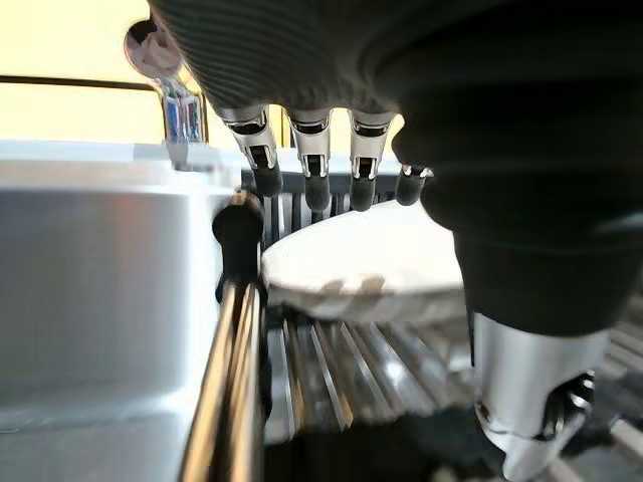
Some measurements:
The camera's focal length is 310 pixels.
> Tell me: the spot at pixel (469,220) or the spot at pixel (361,208), which is nearer the camera?
The spot at pixel (469,220) is in front.
> If I'm looking through this camera, how far away is the spot at pixel (225,55) (cm)?
7 cm or so.
> Give me the depth of the spot at pixel (215,373). (Unit: cm)
I'd estimate 8 cm.
> i need the depth for the spot at pixel (533,364)
(Unit: cm)
Depth: 7 cm.
> Length of the straight line joining the spot at pixel (225,55) and the spot at pixel (518,357) (cm)?
Best guess: 9 cm.
